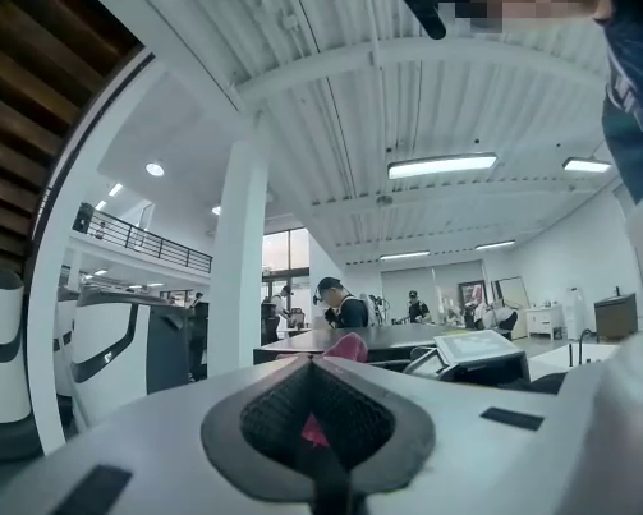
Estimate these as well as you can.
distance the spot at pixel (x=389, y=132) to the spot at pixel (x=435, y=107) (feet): 1.6
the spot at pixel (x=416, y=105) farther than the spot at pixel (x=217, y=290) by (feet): 1.1
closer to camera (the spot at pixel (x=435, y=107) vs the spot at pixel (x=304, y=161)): spot at pixel (x=435, y=107)
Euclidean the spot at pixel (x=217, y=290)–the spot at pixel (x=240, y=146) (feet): 3.8
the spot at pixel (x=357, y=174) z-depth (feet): 7.6
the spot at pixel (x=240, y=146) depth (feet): 4.5
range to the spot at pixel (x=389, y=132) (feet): 5.6
